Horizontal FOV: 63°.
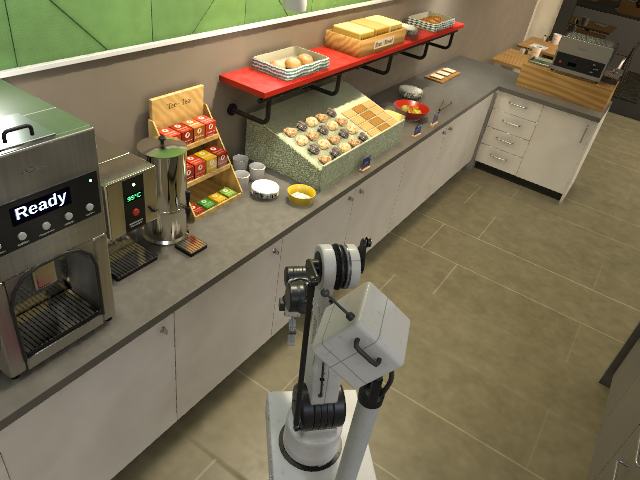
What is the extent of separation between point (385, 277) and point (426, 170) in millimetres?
964

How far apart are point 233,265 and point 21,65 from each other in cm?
103.1

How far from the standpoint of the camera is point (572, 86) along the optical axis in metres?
4.577

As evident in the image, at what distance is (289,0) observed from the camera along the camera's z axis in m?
2.189

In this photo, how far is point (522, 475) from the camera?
2.544m

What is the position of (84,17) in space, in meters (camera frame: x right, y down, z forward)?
(-0.830, -0.785, 1.853)

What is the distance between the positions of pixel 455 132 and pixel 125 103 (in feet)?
9.412

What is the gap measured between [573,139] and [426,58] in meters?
1.473

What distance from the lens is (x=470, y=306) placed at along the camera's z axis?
138.67 inches

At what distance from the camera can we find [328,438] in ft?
4.853

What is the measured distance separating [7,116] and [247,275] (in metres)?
1.205

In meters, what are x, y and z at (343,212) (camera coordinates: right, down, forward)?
(0.135, -0.157, 3.009)

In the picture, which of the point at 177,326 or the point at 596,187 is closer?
the point at 177,326

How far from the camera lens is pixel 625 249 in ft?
14.463

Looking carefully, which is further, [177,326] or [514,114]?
[514,114]

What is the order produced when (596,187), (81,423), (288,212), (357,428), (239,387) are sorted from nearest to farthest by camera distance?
(357,428) → (81,423) → (288,212) → (239,387) → (596,187)

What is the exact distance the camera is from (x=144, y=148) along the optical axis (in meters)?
2.008

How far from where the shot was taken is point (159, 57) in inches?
86.59

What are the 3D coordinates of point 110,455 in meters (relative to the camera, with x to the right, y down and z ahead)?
(-0.825, 0.849, 2.069)

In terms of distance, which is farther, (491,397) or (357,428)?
(491,397)

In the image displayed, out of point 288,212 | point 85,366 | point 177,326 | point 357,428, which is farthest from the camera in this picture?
point 288,212

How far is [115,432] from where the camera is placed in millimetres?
2030

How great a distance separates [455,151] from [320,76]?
211.7 centimetres
